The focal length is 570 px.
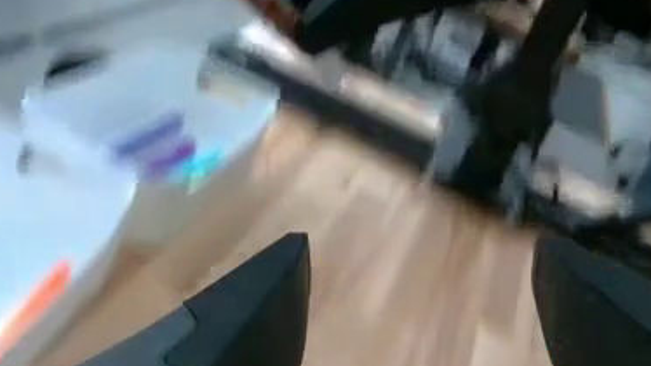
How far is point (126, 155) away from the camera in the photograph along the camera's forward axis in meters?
0.532

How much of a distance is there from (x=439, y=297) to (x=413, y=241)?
0.248 ft

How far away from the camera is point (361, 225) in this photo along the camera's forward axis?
57.9cm

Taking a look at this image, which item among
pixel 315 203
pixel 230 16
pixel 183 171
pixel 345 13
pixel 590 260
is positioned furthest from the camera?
pixel 230 16

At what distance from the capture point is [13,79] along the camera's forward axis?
2031 millimetres

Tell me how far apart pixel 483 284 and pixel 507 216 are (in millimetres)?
134

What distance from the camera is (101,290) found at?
42.2cm

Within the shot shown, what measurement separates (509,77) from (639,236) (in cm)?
28.6

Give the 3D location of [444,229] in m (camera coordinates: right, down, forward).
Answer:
(0.133, 0.051, 0.615)

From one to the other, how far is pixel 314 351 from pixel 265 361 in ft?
1.236

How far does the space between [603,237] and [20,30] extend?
92.24 inches

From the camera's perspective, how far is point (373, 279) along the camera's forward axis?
520 millimetres

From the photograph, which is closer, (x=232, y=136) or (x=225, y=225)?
(x=225, y=225)

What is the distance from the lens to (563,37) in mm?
539

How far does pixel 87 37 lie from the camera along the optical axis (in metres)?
2.407

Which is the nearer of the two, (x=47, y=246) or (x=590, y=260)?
(x=590, y=260)

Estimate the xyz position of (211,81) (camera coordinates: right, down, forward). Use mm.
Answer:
(-117, -106, 598)

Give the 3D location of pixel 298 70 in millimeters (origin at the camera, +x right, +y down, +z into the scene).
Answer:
(-36, -157, 790)

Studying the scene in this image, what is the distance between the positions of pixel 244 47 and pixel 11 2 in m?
2.126

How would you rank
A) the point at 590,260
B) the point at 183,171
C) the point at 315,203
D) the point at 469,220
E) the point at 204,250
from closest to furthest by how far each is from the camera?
1. the point at 590,260
2. the point at 204,250
3. the point at 183,171
4. the point at 315,203
5. the point at 469,220

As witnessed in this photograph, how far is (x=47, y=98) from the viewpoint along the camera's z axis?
45.9 centimetres

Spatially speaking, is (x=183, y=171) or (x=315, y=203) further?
(x=315, y=203)

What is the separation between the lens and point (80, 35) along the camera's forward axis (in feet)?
7.896
